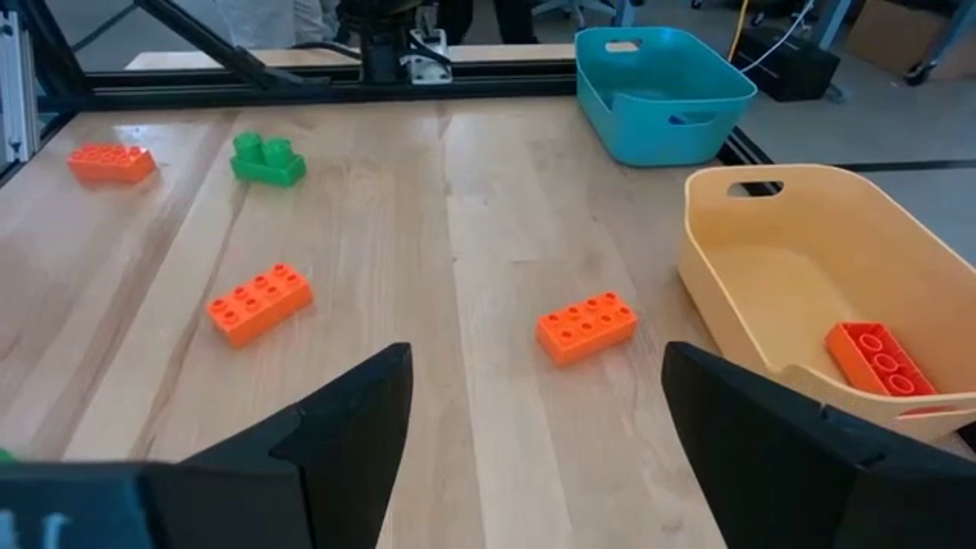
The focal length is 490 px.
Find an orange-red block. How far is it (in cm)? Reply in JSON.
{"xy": [587, 327], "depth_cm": 32.9}
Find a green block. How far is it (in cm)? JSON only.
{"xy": [266, 162], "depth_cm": 45.9}
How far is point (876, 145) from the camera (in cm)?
216.2
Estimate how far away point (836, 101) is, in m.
2.478
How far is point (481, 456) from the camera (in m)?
0.283
